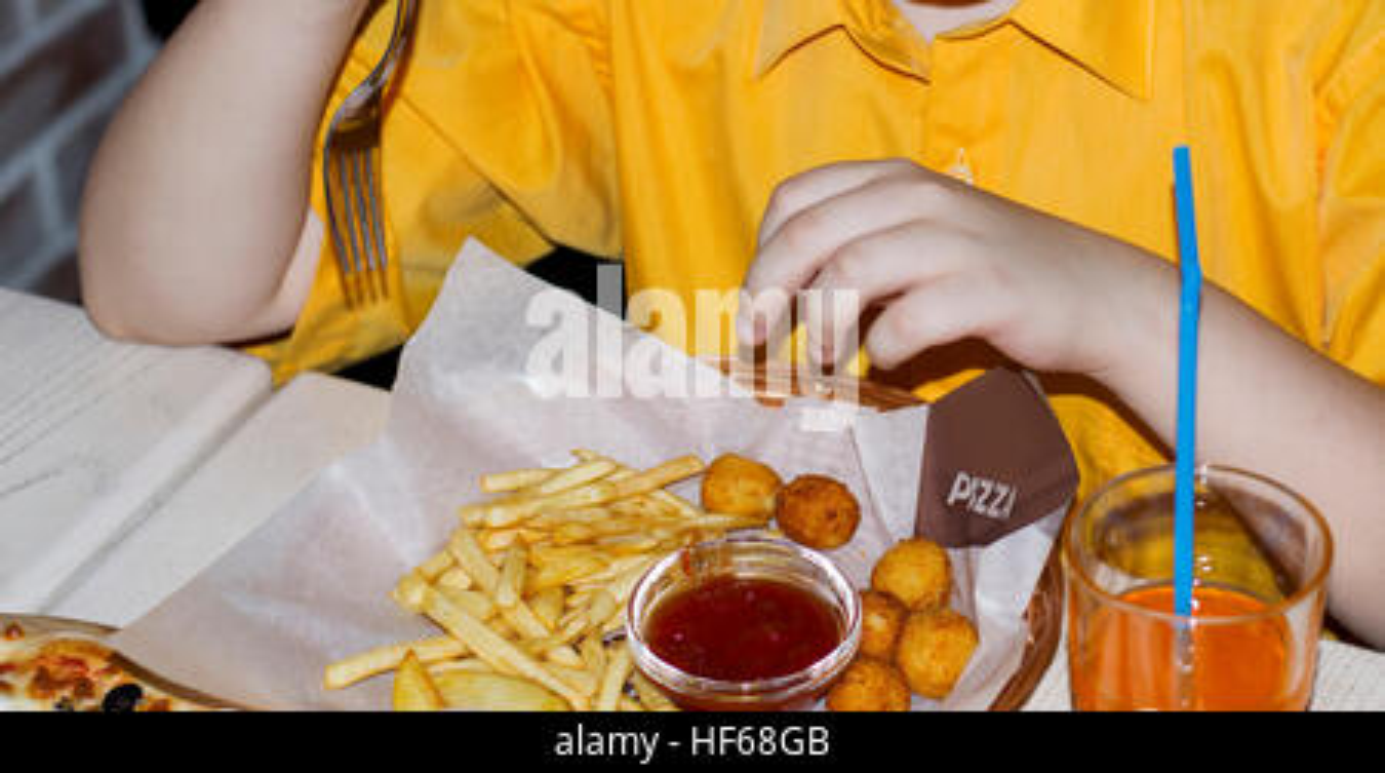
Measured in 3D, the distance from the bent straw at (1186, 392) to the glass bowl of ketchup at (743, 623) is 0.188 m.
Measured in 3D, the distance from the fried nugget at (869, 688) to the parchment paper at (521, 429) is 0.193 m.
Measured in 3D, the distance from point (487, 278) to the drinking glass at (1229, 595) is 0.308 m.
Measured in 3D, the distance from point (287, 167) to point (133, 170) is 0.062 m.
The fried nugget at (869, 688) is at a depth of 0.803 m.
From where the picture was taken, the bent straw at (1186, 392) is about 0.749 m away.
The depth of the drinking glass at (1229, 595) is 0.781 m.
